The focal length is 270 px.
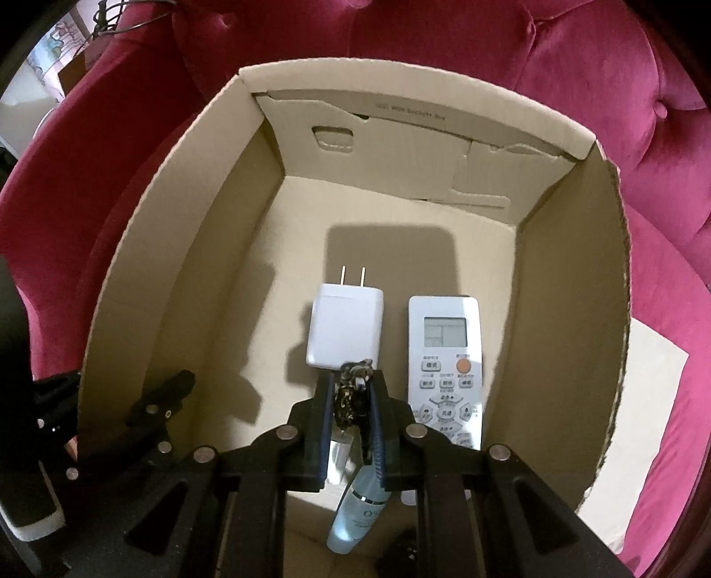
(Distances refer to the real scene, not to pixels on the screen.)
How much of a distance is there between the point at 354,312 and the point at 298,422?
8.4cm

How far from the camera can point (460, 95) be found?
98mm

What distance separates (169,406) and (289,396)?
8.1 cm

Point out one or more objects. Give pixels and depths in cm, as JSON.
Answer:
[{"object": "big white charger", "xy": [344, 330], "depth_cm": 15.7}, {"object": "white remote", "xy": [447, 369], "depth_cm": 15.2}, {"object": "pale blue bottle", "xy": [356, 515], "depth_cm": 13.2}]

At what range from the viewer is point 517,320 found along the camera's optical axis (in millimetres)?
165

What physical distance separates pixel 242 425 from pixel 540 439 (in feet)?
0.613

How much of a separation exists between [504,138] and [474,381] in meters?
0.142

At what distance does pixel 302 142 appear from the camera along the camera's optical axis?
17.3 cm

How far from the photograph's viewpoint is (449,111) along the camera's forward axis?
11.0cm

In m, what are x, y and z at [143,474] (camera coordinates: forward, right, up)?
(0.075, -0.090, -0.072)

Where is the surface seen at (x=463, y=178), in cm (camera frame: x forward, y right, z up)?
(15.9, 7.6, 8.7)

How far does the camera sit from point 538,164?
117mm

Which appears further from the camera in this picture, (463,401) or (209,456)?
(463,401)

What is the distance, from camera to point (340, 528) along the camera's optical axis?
0.133 metres

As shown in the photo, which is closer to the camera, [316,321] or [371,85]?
[371,85]

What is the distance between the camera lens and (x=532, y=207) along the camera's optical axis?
0.155 metres

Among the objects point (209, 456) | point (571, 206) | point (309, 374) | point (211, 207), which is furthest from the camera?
point (309, 374)

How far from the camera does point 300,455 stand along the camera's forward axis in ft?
0.231
